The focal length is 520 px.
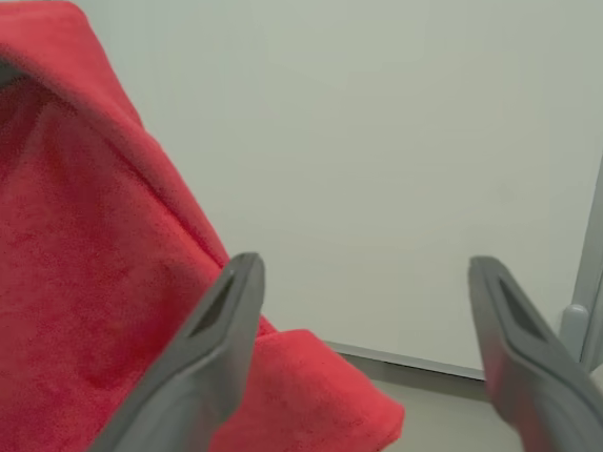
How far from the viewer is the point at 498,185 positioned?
0.80 m

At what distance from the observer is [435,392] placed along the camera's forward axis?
3.146ft

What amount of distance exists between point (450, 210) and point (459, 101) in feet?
0.58

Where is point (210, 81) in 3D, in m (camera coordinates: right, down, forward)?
(-0.156, -0.253, 0.919)

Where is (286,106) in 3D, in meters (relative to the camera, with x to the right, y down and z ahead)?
(-0.024, -0.202, 0.884)

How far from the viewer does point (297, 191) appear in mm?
924

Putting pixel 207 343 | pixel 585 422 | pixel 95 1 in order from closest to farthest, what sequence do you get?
pixel 585 422 < pixel 207 343 < pixel 95 1

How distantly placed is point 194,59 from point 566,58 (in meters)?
0.61

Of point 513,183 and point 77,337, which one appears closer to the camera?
point 77,337

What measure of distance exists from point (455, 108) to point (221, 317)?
30.27 inches

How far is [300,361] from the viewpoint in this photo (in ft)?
0.53

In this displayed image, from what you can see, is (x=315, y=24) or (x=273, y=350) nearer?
(x=273, y=350)

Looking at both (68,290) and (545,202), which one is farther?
(545,202)

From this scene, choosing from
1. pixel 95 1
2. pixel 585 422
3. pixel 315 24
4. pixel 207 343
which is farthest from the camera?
pixel 95 1

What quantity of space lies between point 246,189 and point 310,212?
0.421ft

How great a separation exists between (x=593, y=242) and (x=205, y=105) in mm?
691

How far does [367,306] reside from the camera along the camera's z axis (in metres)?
0.94

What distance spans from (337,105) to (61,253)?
0.74 metres

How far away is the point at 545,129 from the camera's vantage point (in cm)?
75.2

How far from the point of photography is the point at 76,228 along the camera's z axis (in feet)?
0.51

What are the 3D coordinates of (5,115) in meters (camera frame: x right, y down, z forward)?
(-0.082, -0.031, 0.149)

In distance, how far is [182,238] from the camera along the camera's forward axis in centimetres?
15.4

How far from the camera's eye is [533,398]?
0.241ft
